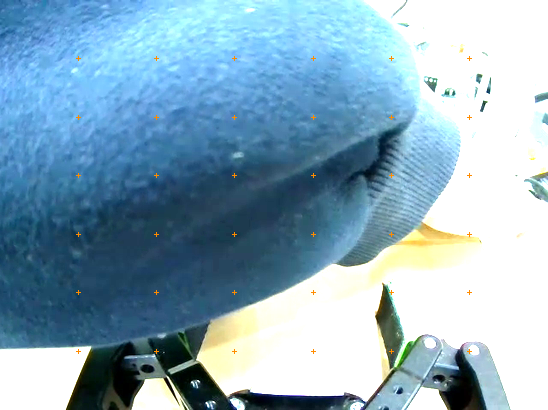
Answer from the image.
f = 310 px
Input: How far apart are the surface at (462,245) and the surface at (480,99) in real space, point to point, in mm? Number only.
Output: 1636
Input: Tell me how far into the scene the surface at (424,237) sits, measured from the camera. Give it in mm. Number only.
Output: 330
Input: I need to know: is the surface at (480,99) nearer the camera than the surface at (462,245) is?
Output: No
